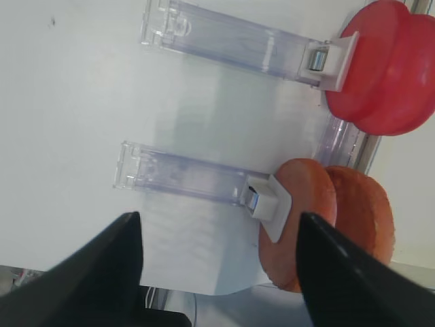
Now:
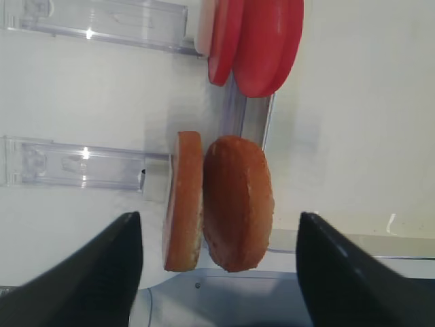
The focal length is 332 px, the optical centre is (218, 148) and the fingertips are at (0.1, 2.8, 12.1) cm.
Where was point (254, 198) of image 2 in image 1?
[380, 234]
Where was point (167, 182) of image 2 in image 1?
[279, 204]
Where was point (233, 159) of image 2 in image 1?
[353, 192]
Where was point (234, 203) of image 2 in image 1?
[351, 234]
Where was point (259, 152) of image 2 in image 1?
[380, 189]
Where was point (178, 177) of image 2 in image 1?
[314, 206]
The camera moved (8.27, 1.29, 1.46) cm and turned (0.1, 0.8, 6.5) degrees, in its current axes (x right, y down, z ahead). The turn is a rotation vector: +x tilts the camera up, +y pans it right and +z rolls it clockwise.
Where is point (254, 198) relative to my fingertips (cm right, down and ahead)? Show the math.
Same point in image 1: (380, 234)
Lens distortion: small
With the camera's turn undone = (380, 234) rotated by (-0.1, -0.8, -6.5) degrees = (383, 216)
Disparity in x = 383 - 254 = 129 px
Pixels from centre = 383 - 218 = 165 px
Depth = (focal length * move right - pixels from centre * move ahead) / disparity = (332 * 8.27 - 165 * 1.46) / 129 = (2745.64 - 240.9) / 129 = 2504.74 / 129 = 19.4 cm
Right of the camera = (x - centre x) * depth / focal length = (254 - 218) * 19.4 / 332 = 2.1 cm
Down from the camera = (y - centre y) * depth / focal length = (198 - 148) * 19.4 / 332 = 2.9 cm
From the fingertips = (right, down, depth) - fingertips = (2.1, 2.9, 19.4) - (0.1, 2.8, 12.1) = (2.0, 0.1, 7.3) cm
Between the fingers? no
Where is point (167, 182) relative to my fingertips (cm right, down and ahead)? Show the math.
Same point in image 1: (279, 204)
Lens distortion: small
With the camera's turn undone = (279, 204) rotated by (-0.1, -0.8, -6.5) degrees = (280, 197)
Disparity in x = 280 - 167 = 113 px
Pixels from centre = 280 - 218 = 62 px
Depth = (focal length * move right - pixels from centre * move ahead) / disparity = (332 * 8.27 - 62 * 1.46) / 113 = (2745.64 - 90.52) / 113 = 2655.12 / 113 = 23.5 cm
Right of the camera = (x - centre x) * depth / focal length = (167 - 218) * 23.5 / 332 = -3.6 cm
Down from the camera = (y - centre y) * depth / focal length = (182 - 148) * 23.5 / 332 = 2.4 cm
From the fingertips = (right, down, depth) - fingertips = (-3.6, 2.4, 23.5) - (0.1, 2.8, 12.1) = (-3.7, -0.4, 11.4) cm
Between the fingers? no
